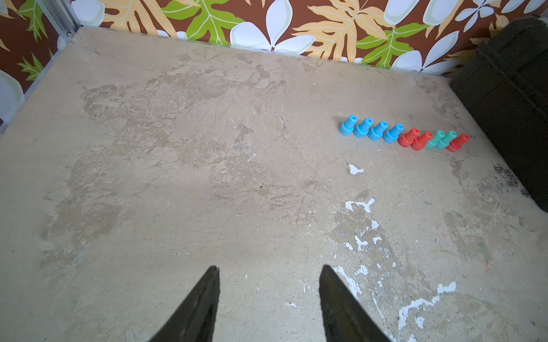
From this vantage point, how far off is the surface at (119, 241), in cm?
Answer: 24.3 cm
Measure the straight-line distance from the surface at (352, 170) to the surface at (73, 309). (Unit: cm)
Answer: 42.2 cm
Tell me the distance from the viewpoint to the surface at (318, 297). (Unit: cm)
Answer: 25.4 cm
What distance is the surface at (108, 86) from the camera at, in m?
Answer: 0.353 m
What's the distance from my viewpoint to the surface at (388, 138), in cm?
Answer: 41.0 cm
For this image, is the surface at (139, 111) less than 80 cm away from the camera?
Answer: yes
